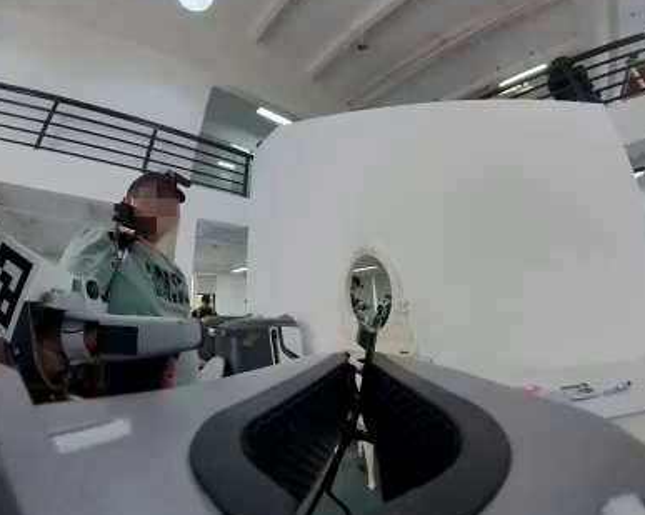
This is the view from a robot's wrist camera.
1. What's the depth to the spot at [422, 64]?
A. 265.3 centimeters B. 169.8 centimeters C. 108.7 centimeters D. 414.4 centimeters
D.
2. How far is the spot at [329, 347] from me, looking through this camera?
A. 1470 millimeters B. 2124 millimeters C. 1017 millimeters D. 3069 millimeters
B.
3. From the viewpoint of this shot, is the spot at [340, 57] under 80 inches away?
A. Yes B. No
B.
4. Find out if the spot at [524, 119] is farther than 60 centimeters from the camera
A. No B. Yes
B.
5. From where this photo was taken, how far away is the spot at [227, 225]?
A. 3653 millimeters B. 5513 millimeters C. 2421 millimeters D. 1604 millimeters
A.
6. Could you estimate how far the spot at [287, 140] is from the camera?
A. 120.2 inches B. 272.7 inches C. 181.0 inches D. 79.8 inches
A.
